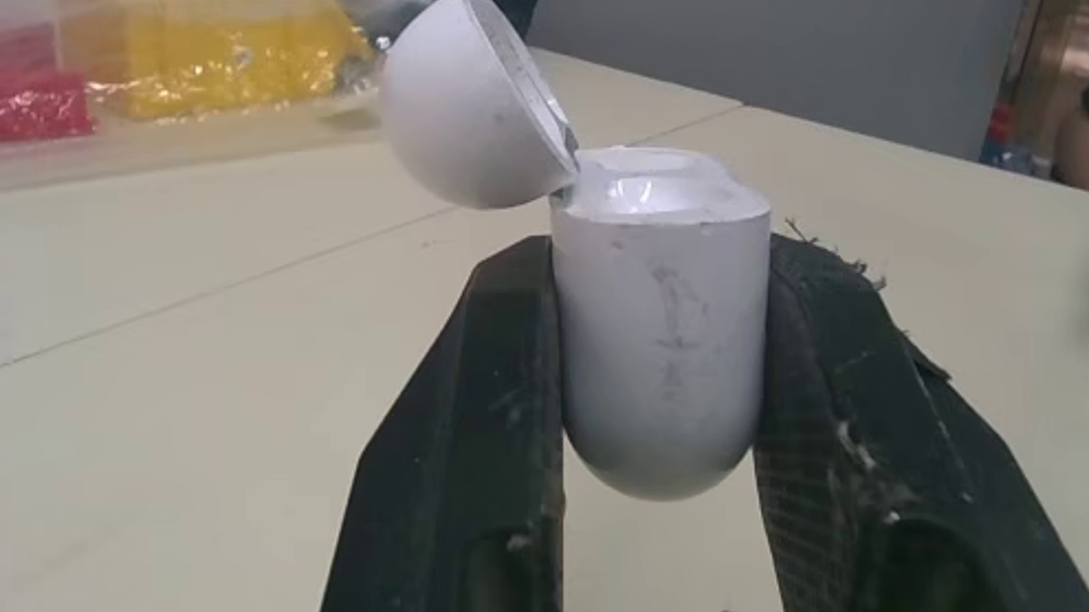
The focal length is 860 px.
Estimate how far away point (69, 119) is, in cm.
44.7
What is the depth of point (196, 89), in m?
0.505
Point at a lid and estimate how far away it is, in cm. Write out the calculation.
Pixel: (471, 115)
Edges: (415, 21), (521, 204)
Size in pixels = √((521 − 415)² + (204 − 21)²) = 211 px
Physical size ≈ 2.0 cm
Depth = focal length × physical size ÷ size in pixels = 860 × 2.0 ÷ 211 = 8.2 cm
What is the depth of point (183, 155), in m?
0.466
